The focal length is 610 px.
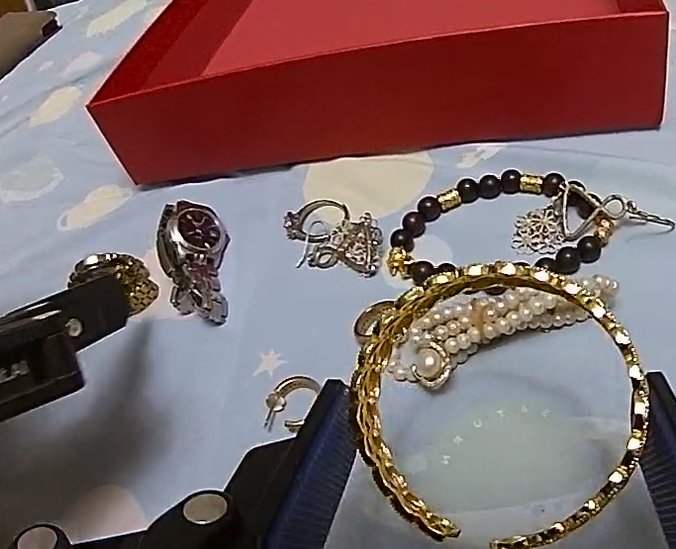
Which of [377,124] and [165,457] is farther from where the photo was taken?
[377,124]

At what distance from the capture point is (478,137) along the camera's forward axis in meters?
0.225

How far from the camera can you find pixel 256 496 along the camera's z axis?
83 millimetres

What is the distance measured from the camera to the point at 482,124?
8.67 inches

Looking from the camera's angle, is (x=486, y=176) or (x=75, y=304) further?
(x=486, y=176)

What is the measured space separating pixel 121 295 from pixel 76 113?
0.232 m

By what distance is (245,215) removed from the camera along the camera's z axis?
0.248 m

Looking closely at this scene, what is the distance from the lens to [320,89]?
0.222 metres

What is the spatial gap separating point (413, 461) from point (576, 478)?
0.044m

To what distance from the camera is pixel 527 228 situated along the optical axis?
19.4 centimetres

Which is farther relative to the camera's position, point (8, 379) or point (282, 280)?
point (282, 280)

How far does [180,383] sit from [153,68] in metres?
0.172

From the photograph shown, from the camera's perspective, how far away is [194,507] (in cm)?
7.9

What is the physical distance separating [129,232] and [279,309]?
0.326 feet

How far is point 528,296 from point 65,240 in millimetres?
224

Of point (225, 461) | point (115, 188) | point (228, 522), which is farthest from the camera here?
point (115, 188)

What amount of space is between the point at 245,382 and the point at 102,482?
2.47 inches

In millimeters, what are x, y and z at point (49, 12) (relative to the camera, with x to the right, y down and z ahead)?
(-315, -255, 543)

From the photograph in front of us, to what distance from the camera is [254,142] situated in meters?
0.250

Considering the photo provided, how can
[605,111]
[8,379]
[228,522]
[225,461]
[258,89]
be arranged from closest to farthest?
[228,522] → [8,379] → [225,461] → [605,111] → [258,89]

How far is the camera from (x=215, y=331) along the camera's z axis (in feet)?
0.698

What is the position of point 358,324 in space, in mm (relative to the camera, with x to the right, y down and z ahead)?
(6, 16, 191)

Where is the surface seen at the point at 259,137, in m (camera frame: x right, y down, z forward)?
(-0.034, -0.055, 0.246)
